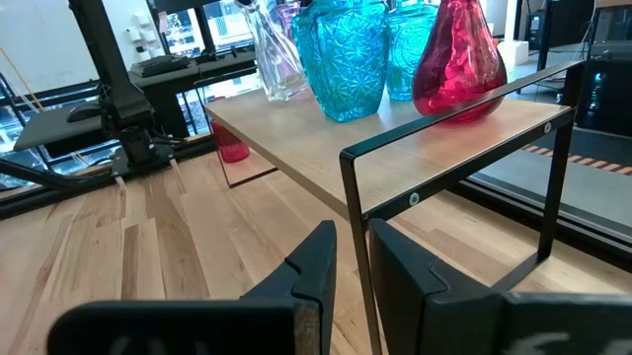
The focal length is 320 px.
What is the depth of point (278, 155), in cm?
25.4
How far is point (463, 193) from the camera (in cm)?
41.8
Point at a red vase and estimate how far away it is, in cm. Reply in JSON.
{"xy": [461, 72], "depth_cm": 22.7}
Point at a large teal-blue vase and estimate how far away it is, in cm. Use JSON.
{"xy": [341, 28], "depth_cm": 25.5}
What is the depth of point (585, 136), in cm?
218.8
